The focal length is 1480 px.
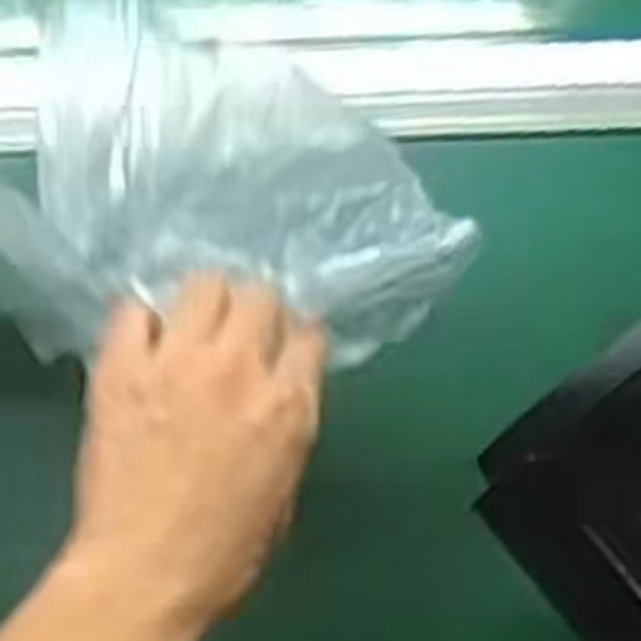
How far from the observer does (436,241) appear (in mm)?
559

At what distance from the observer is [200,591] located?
0.480 metres

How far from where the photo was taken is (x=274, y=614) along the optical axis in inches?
26.65

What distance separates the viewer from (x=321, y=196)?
56.8 cm

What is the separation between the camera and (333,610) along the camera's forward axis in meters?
0.675

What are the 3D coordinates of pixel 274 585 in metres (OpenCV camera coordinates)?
(-0.021, 0.123, 0.679)

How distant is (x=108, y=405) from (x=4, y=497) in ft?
0.704

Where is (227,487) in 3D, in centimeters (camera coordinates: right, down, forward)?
(-3.1, 5.6, 49.0)

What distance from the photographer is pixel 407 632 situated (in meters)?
0.671

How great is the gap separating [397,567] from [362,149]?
20.3 cm

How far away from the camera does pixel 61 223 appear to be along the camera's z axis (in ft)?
1.864

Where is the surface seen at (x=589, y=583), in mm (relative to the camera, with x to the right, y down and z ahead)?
(87, 86, 487)

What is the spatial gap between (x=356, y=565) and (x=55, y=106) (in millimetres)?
247

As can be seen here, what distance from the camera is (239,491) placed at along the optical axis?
0.494m

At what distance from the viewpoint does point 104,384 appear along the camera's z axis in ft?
1.691
